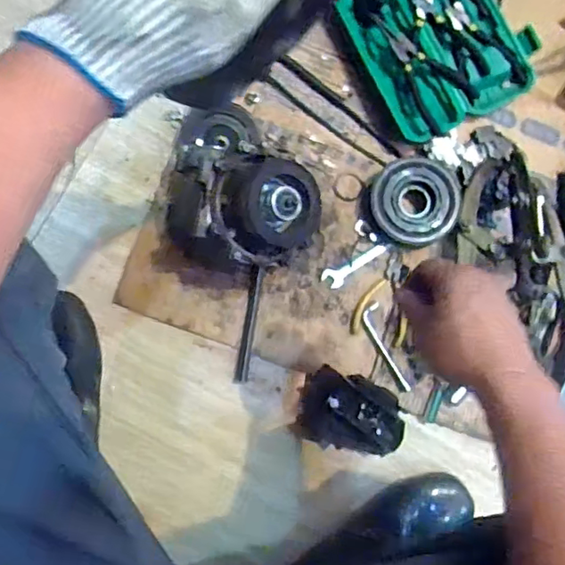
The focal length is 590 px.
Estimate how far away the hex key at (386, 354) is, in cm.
75.9
